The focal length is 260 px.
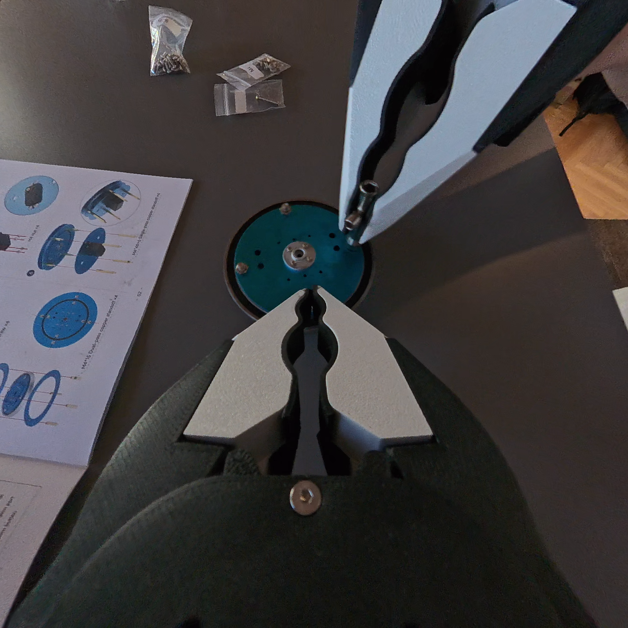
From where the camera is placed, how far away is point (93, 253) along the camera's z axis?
194 millimetres

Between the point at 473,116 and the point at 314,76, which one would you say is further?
the point at 314,76

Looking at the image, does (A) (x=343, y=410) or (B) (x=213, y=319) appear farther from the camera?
(B) (x=213, y=319)

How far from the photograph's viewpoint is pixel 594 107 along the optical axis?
6.248 feet

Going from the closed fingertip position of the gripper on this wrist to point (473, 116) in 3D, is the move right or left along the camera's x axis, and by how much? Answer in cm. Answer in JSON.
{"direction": "right", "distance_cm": 6.2}

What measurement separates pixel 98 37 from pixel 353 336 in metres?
0.432

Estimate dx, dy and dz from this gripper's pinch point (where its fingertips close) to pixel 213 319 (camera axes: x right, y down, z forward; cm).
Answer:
(-6.7, 1.8, 2.5)

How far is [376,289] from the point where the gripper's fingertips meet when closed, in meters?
0.056

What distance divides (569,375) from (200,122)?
0.349 m

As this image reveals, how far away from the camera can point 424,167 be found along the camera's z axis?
0.115m

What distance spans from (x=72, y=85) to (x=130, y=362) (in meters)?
0.293

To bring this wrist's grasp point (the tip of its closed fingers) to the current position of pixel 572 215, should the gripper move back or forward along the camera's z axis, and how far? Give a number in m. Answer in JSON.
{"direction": "forward", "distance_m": 0.056}

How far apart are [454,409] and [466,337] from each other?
0.400ft

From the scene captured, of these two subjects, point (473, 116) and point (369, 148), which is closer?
point (473, 116)

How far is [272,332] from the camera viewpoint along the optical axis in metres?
0.100

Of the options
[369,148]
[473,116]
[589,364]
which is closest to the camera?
[473,116]

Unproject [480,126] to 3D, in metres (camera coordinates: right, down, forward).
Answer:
(0.064, -0.072, 0.101)

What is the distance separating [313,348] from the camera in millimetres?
171

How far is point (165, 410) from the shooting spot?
0.071 m

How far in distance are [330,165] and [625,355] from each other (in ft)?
0.815

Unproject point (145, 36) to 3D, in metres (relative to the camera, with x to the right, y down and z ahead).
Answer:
(-0.181, -0.298, 0.283)

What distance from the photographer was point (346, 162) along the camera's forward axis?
5.26 inches

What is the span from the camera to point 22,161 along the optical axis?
0.223 meters

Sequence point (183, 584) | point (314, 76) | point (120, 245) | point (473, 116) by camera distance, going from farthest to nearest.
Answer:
point (314, 76), point (120, 245), point (473, 116), point (183, 584)

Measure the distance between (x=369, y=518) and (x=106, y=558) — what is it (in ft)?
0.144

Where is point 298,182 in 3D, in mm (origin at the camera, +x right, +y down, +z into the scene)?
(-13, -109, 218)

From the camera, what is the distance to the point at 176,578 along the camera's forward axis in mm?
41
